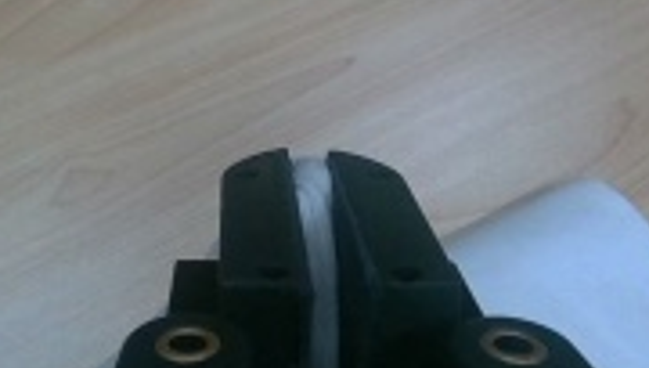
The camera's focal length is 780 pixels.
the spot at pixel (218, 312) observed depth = 0.083 m
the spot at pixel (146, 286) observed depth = 0.228 m
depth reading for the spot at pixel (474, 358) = 0.070 m
